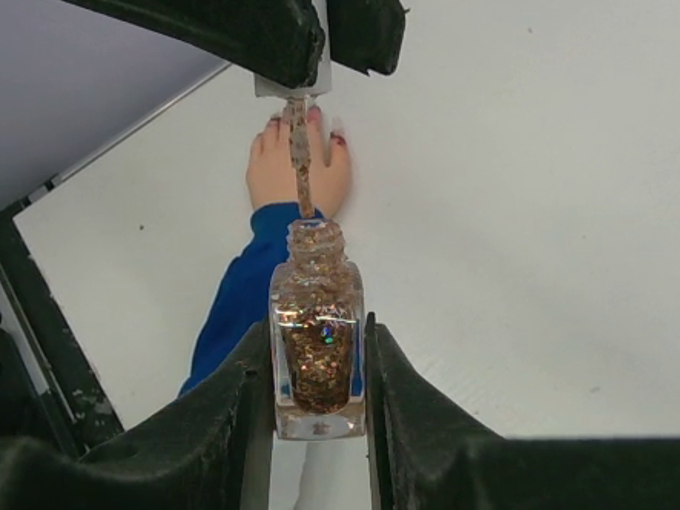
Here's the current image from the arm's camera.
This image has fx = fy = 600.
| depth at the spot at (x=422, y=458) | 69 millimeters |
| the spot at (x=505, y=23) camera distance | 592 millimeters |
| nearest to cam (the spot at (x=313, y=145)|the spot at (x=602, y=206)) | The spot at (x=602, y=206) |
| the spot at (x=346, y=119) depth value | 572 millimeters |
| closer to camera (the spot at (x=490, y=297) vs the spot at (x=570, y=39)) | The spot at (x=490, y=297) |
